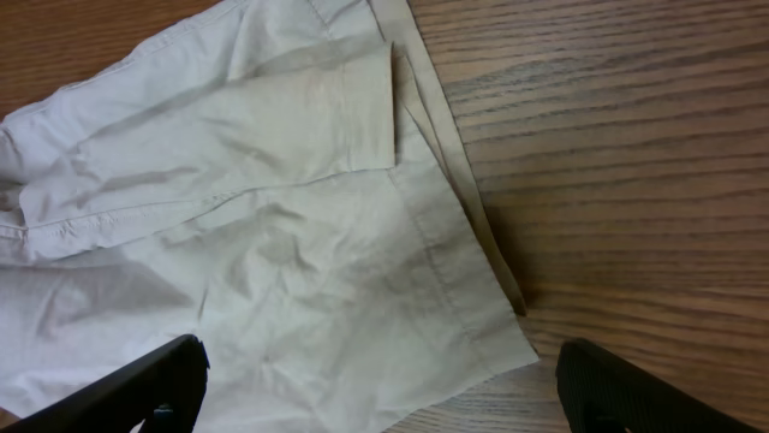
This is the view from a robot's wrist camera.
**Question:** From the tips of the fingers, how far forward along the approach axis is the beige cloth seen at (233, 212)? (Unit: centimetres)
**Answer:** 16.6 centimetres

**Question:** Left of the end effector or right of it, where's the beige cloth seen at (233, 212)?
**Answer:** Left

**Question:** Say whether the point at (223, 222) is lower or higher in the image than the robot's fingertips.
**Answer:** Higher

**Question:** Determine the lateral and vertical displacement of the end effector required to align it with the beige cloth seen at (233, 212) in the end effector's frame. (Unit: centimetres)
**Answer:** Left: 10.0 centimetres, down: 3.6 centimetres

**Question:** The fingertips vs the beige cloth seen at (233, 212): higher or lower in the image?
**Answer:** Lower

